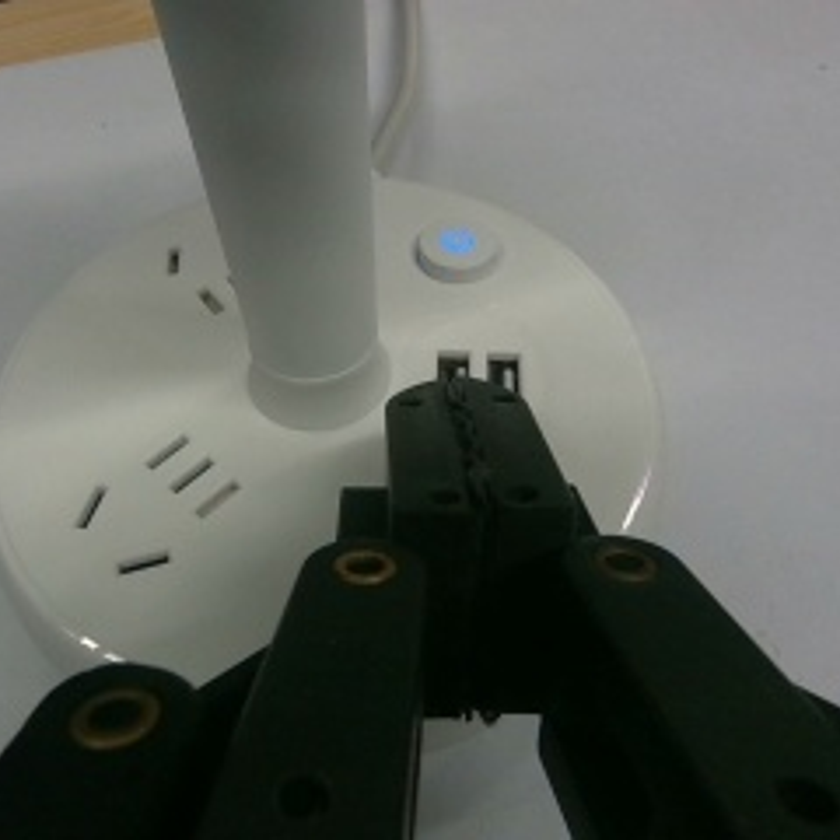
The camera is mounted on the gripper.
open gripper how much for the small button? I need it in inches. Format: JSON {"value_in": 0.6}
I want to know how far the small button is from the camera. I need it in inches. Format: JSON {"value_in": 5.7}
